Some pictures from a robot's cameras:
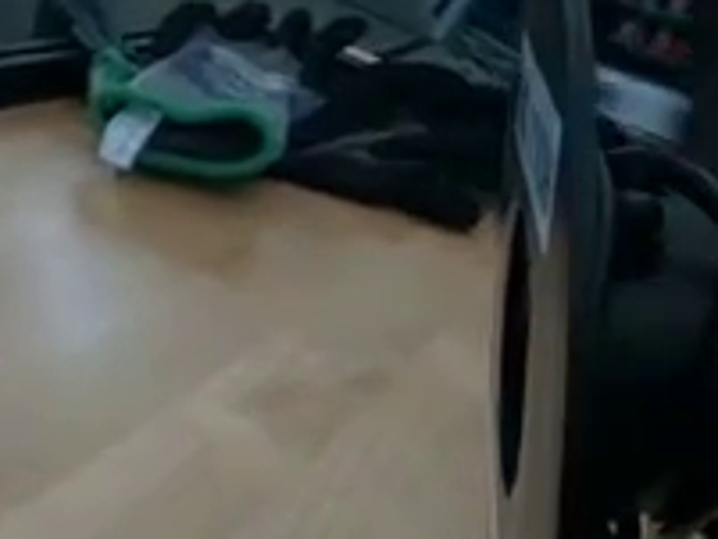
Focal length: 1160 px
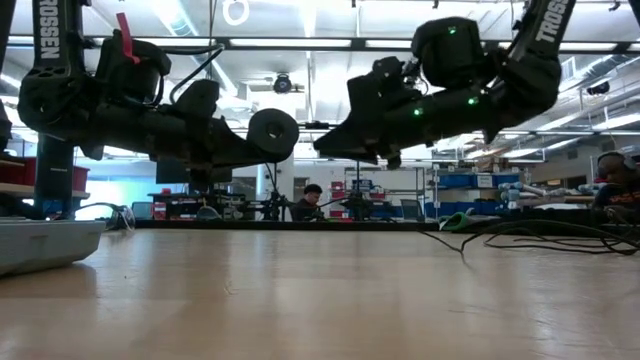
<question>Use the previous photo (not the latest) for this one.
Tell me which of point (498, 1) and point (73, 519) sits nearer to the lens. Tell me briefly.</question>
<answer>Looks like point (73, 519).</answer>
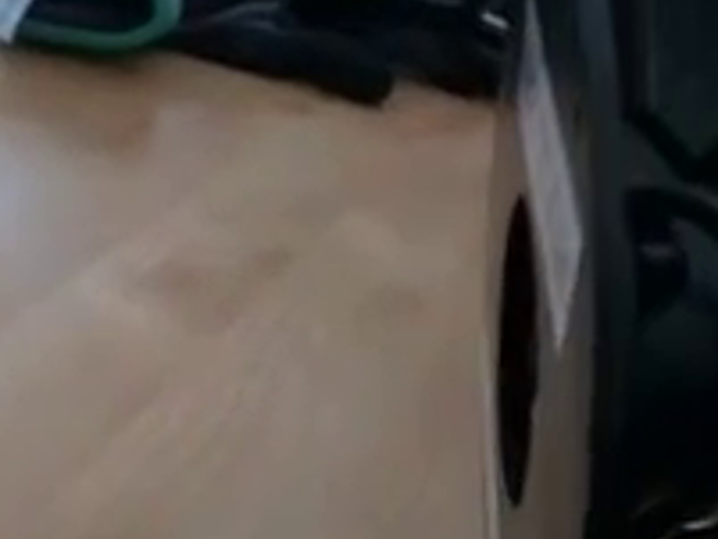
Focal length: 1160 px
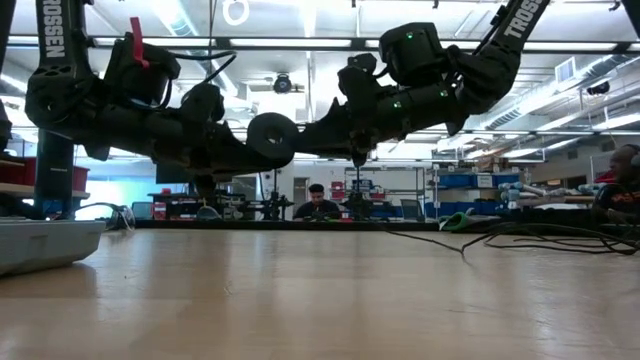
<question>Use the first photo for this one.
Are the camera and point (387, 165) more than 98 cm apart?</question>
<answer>no</answer>
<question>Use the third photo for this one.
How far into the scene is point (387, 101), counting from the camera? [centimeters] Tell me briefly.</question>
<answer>Roughly 54.9 cm from the viewpoint.</answer>
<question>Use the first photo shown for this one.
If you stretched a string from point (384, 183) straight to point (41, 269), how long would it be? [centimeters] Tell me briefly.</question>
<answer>roughly 20.0 cm</answer>
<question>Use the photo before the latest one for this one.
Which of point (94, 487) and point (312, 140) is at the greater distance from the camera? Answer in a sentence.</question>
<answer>My answer is point (312, 140).</answer>
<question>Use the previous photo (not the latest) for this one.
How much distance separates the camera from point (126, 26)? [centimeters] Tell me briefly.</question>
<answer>Looks like 46.4 cm.</answer>
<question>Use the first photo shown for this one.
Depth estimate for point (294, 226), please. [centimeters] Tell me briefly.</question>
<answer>About 49.1 cm.</answer>
